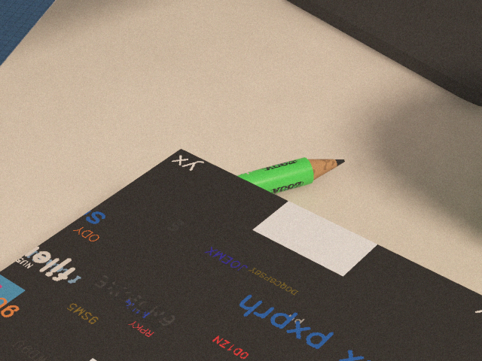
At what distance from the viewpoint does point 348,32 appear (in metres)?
0.481

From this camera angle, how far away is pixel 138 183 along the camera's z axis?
33.9 centimetres

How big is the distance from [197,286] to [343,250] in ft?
0.146

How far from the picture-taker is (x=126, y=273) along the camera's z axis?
306 millimetres

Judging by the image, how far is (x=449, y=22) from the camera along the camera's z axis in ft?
1.560

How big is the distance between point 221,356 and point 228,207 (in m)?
0.062

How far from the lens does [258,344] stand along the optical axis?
0.285 meters

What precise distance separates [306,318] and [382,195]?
0.360 feet

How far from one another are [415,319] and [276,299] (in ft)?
0.124

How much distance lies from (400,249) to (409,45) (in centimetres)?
12.1

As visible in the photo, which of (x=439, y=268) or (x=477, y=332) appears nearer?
(x=477, y=332)

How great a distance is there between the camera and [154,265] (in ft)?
1.014

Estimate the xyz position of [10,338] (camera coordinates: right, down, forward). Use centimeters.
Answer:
(-6.0, 4.1, 28.5)

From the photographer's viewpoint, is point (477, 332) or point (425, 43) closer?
point (477, 332)

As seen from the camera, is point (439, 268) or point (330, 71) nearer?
point (439, 268)

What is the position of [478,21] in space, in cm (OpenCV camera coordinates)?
(10.3, -6.9, 47.7)

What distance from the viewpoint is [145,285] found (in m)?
0.302

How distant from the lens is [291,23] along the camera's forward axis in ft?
1.616

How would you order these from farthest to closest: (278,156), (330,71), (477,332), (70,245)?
(330,71)
(278,156)
(70,245)
(477,332)

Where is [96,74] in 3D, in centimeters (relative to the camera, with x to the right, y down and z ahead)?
(-6.0, -4.4, 45.5)

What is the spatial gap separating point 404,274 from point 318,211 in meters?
0.081

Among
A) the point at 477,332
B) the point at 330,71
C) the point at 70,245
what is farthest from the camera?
the point at 330,71

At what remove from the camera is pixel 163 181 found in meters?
0.340
